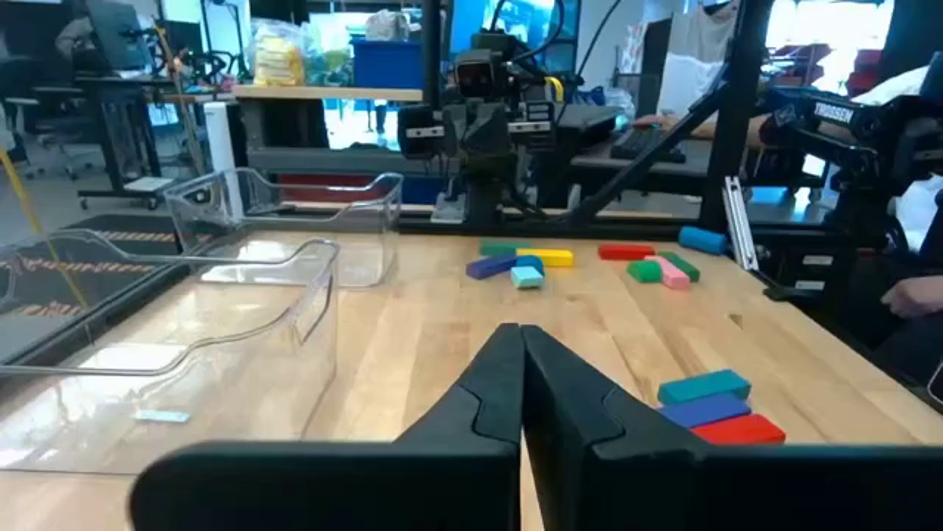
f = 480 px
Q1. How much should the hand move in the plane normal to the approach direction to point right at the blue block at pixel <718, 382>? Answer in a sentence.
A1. The gripper is lined up with the blue block at pixel <718, 382> once it moves 182mm to the right and 157mm down.

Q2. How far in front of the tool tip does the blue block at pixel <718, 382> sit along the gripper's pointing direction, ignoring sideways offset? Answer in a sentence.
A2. Along the tool axis, the blue block at pixel <718, 382> sits beyond the tool tip by 229mm.

